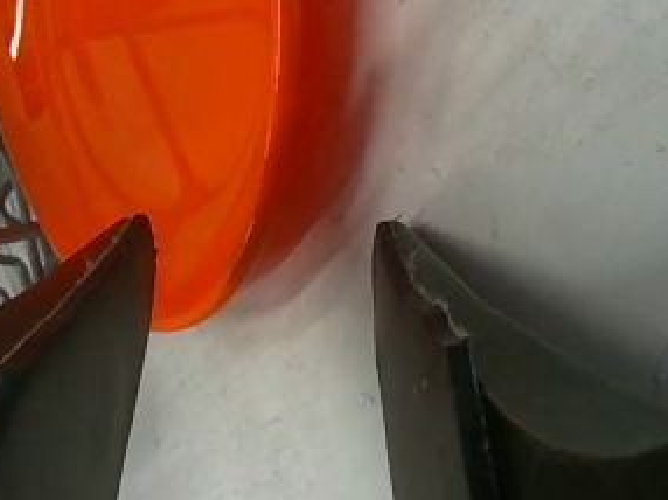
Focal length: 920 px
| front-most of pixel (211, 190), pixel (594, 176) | pixel (594, 176) |
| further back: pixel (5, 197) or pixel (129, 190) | pixel (5, 197) |
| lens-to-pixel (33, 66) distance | 225 mm |
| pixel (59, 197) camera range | 225 mm |
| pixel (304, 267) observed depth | 176 mm |
